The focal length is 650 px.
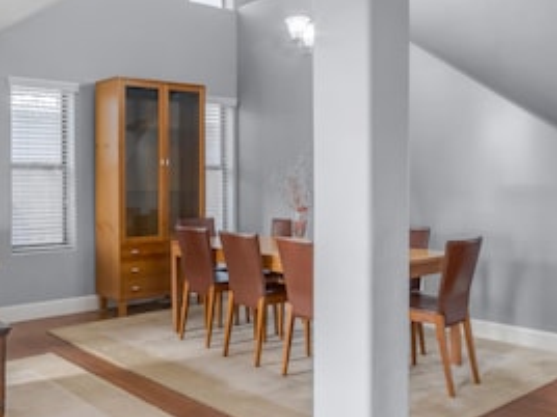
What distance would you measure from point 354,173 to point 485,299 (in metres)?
3.35

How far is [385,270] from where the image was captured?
2.19m

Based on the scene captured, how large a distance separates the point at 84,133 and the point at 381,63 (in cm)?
423

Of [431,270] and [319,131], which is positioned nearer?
[319,131]

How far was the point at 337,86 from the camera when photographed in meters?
2.19

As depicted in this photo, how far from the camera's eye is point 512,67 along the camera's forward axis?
578cm

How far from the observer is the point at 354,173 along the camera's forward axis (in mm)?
2159

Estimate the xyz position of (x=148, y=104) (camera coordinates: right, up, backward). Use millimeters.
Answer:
(-1185, 944, -5775)

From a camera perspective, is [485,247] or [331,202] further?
[485,247]

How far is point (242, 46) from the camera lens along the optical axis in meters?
7.08

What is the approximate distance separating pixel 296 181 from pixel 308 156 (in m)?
0.43

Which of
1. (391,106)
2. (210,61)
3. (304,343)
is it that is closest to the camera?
(391,106)

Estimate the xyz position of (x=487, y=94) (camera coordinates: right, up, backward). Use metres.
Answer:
(1.51, 0.85, -5.02)

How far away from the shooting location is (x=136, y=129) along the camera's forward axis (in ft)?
18.7

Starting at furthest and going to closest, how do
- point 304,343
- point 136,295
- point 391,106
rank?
point 136,295 > point 304,343 > point 391,106

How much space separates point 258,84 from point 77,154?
214 centimetres

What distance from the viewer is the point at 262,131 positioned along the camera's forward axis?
6.90m

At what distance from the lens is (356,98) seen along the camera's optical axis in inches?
84.0

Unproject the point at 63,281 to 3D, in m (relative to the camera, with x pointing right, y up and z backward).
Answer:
(-1.94, -0.65, -5.70)

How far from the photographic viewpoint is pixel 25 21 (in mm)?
5404

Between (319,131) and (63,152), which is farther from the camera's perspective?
(63,152)

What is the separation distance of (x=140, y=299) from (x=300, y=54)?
2833 mm

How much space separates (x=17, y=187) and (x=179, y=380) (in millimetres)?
2587
